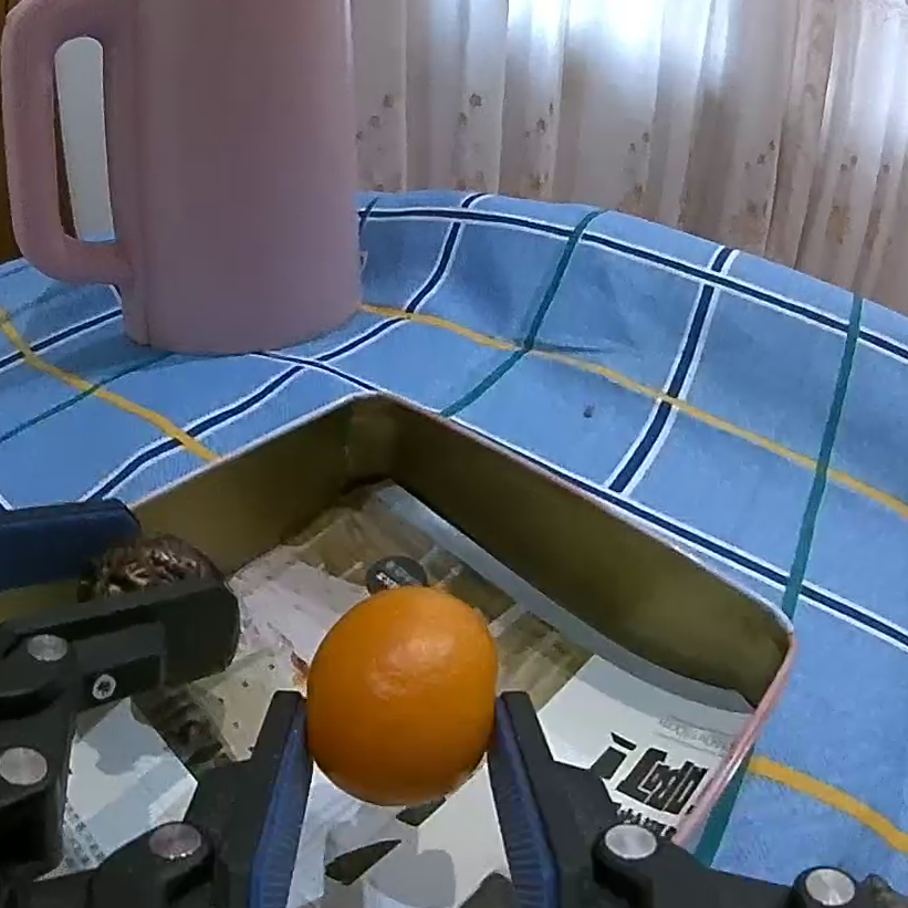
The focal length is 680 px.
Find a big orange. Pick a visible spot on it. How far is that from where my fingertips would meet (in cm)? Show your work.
Where the fingertips would meet: at (400, 723), depth ≈ 12.9 cm
Big orange: at (402, 680), depth ≈ 10.7 cm
Ahead = object depth − fingertip depth = 10.7 − 12.9 = -2.2 cm
Right of the fingertips ≈ 0.0 cm
Down from the fingertips ≈ -1.3 cm
Total distance = √(ahead² + right² + down²) = √((-2.2)² + 0.0² + (-1.3)²) = 2.6 cm
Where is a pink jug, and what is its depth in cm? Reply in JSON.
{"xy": [230, 106], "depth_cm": 26.2}
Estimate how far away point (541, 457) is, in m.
0.269
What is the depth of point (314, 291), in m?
0.338
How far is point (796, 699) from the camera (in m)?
0.176
